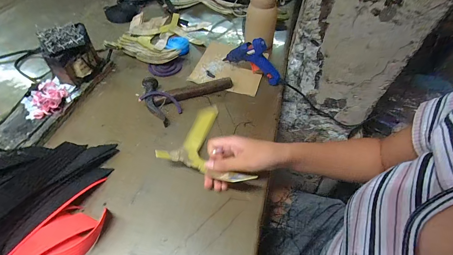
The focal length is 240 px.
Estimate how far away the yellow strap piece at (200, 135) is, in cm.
41.1
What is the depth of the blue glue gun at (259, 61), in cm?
52.1
